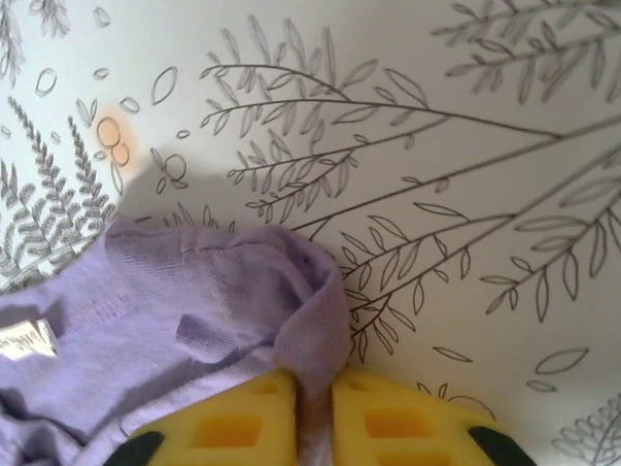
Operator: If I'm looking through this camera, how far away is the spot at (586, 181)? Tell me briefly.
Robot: The depth is 2.4 in.
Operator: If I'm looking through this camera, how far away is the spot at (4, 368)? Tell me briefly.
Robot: The depth is 6.4 in.
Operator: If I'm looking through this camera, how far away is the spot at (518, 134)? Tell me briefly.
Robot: The depth is 2.5 in.
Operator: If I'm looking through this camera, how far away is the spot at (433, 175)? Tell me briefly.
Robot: The depth is 2.8 in.
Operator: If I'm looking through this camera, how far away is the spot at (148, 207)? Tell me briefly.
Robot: The depth is 4.2 in.
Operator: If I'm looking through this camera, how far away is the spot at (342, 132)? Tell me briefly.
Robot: The depth is 3.0 in.
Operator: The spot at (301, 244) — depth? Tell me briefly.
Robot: I'd say 3.4 in.
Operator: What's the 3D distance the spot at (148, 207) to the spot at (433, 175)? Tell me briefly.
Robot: It comes to 2.9 in.
